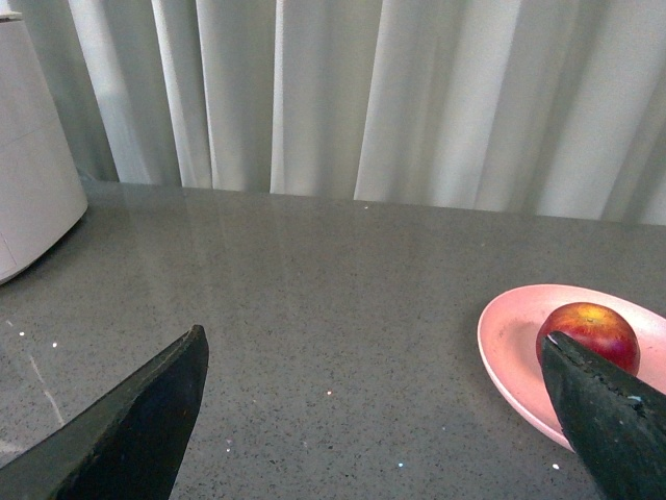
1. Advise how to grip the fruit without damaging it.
Grip gently around its sides
2. For this photo, is the plate at column 511, row 355 or the apple at column 590, row 331 closer to the camera?
The apple.
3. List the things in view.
A red apple on a pink plate, a dark speckled tabletop, a pale curtain, part of a large white rounded object and two dark gripper fingers are in view.
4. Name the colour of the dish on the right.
Pink
